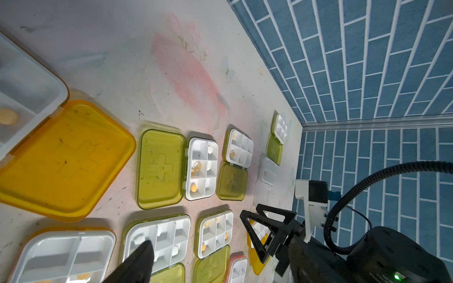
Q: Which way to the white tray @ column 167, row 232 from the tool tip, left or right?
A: left
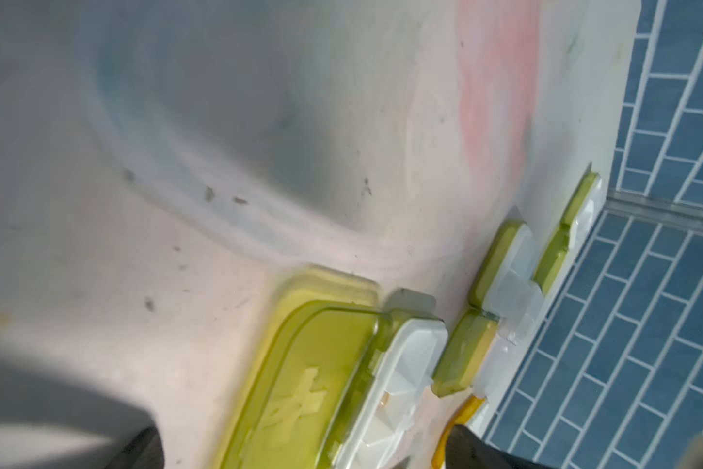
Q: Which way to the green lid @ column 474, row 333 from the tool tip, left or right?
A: right
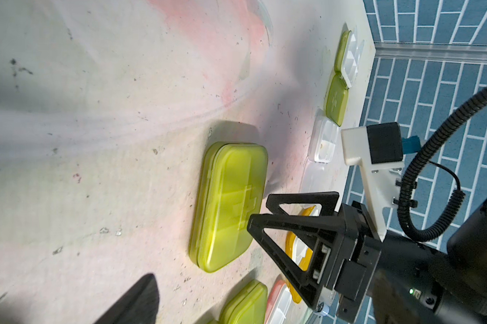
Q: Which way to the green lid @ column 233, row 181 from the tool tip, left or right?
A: left
